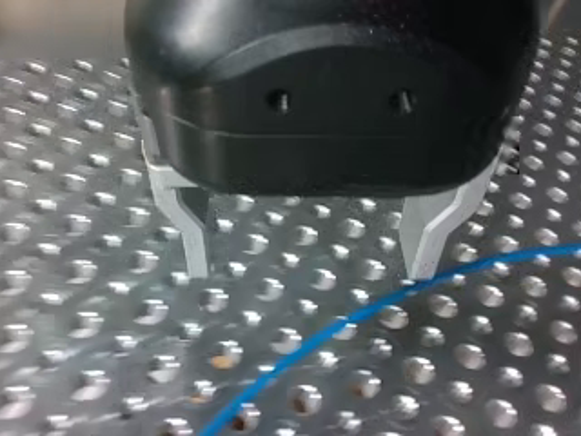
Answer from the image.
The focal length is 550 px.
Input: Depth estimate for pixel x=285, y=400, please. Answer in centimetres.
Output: 16.5 cm, roughly.
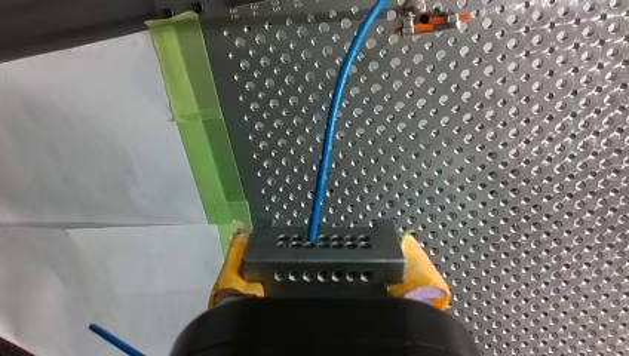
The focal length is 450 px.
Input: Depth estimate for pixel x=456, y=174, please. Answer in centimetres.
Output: 44.1 cm, roughly.
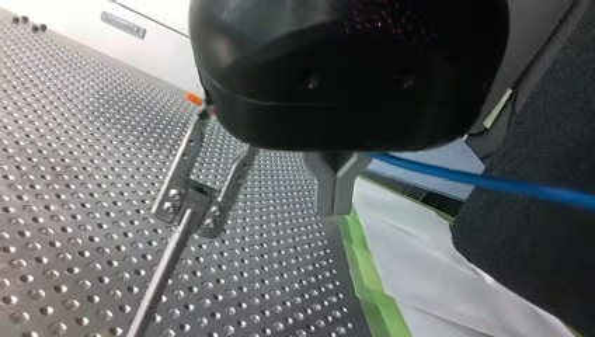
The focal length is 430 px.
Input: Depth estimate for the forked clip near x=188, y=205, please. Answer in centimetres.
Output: 19.4 cm, roughly.
